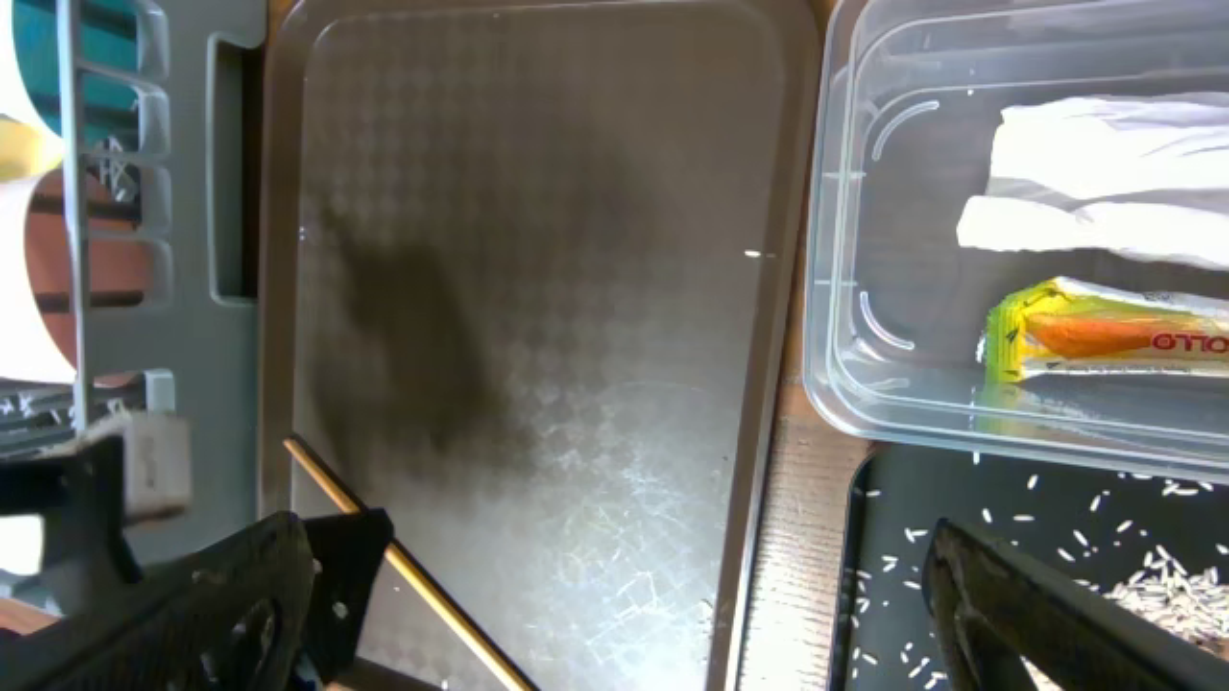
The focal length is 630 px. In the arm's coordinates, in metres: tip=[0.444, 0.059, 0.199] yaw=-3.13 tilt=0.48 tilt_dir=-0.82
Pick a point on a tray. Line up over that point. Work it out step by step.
Tray: at (534, 154)
Going straight down, the gripper lands at: (757, 386)
Gap right in the picture ≈ -0.112 m
Gap up in the picture ≈ 0.112 m
Picture right, in the arm's axes = (cos(yaw), sin(yaw)) = (cos(-3.13), sin(-3.13)) = (-1.000, -0.012)
Picture up, in the arm's axes = (-sin(yaw), cos(yaw)) = (0.012, -1.000)
Move = gap right * picture right + gap up * picture up = -0.112 * (-1.000, -0.012) + 0.112 * (0.012, -1.000) = (0.113, -0.111) m
Goal = tip + move = (0.444, 0.059) + (0.113, -0.111) = (0.557, -0.052) m
Length of the move = sqrt(0.113^2 + (-0.111)^2) = 0.158 m
Lined up already (within 0.02 m)? 0.158 >= 0.02, so no
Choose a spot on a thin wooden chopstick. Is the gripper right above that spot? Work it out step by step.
Thin wooden chopstick: at (467, 636)
Going straight down, the gripper lands at: (757, 386)
Gap right in the picture ≈ -0.158 m
Gap up in the picture ≈ -0.153 m
Picture right, in the arm's axes = (cos(yaw), sin(yaw)) = (cos(-3.13), sin(-3.13)) = (-1.000, -0.012)
Picture up, in the arm's axes = (-sin(yaw), cos(yaw)) = (0.012, -1.000)
Move = gap right * picture right + gap up * picture up = -0.158 * (-1.000, -0.012) + (-0.153) * (0.012, -1.000) = (0.156, 0.155) m
Goal = tip + move = (0.444, 0.059) + (0.156, 0.155) = (0.600, 0.214) m
Length of the move = sqrt(0.156^2 + 0.155^2) = 0.220 m
Lined up (within 0.02 m)? 0.220 >= 0.02, so no
